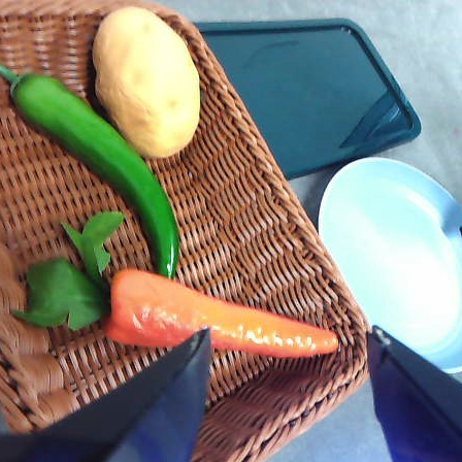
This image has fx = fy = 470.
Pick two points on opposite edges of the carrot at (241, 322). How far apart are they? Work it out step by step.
True size ≈ 13.7 cm
Edge pixels: (111, 303), (335, 336)
Size in pixels = √((335 - 111)² + (336 - 303)²) = 226 px
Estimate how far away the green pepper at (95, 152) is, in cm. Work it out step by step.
True size ≈ 13.8 cm
Edge pixels: (26, 73), (179, 248)
Size in pixels = √((179 - 26)² + (248 - 73)²) = 232 px
Depth = focal length × true size / size in pixels = 470 × 13.8 / 232 = 28.0 cm
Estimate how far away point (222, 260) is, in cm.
32.8
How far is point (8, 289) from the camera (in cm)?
23.4
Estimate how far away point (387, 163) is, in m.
0.452
